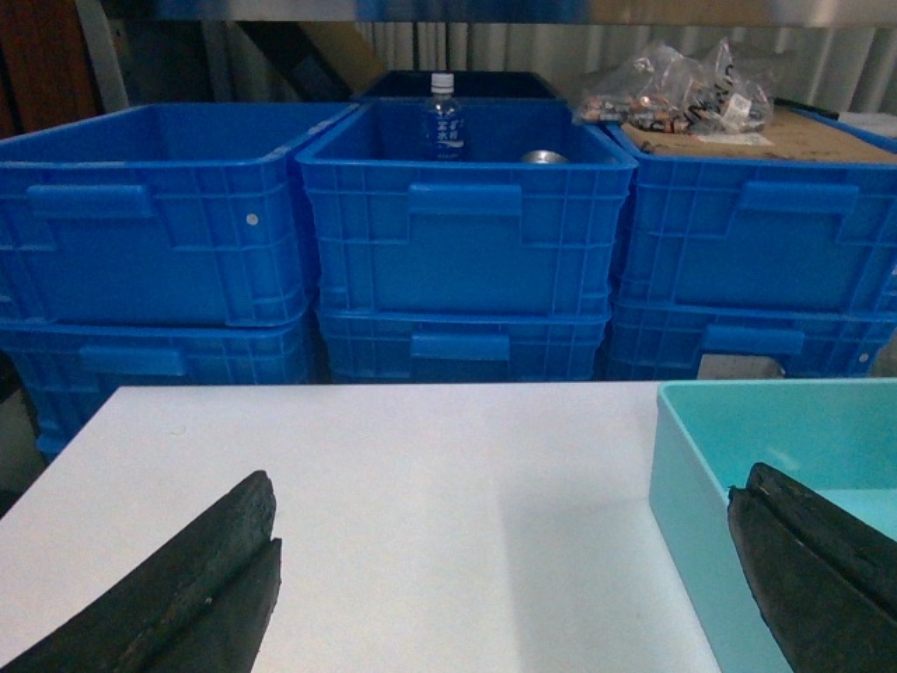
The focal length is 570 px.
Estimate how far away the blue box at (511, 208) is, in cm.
54.0
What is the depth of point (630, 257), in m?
0.60
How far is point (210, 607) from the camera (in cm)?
7.9
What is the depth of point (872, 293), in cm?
60.2
